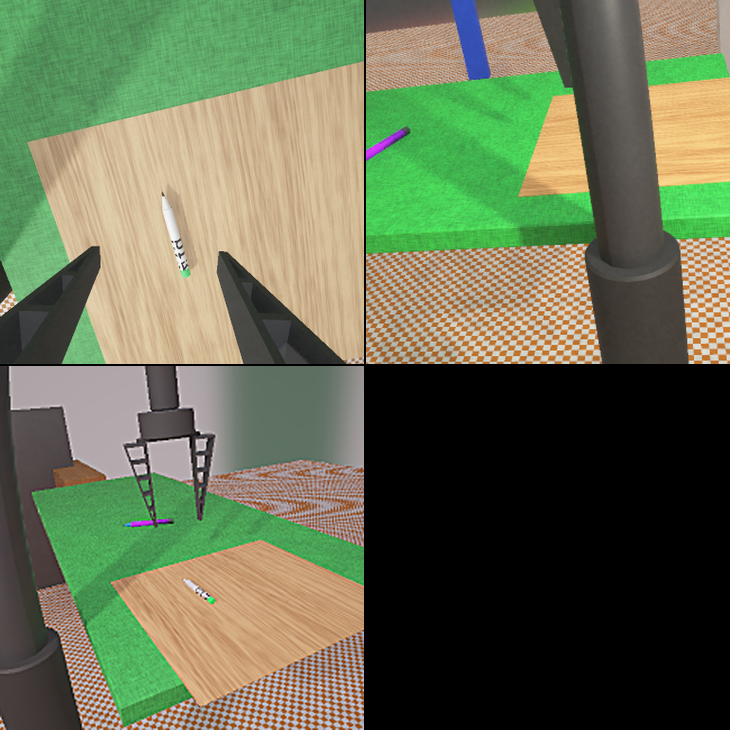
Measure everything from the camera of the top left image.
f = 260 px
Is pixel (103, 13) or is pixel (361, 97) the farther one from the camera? pixel (361, 97)
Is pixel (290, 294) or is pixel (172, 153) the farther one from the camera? pixel (290, 294)
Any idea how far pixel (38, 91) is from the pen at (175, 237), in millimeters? 179
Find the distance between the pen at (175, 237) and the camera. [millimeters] 245
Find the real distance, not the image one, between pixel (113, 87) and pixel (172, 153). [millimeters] 77
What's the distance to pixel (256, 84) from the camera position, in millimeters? 231
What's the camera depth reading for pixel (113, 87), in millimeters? 221
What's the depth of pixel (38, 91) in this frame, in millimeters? 216
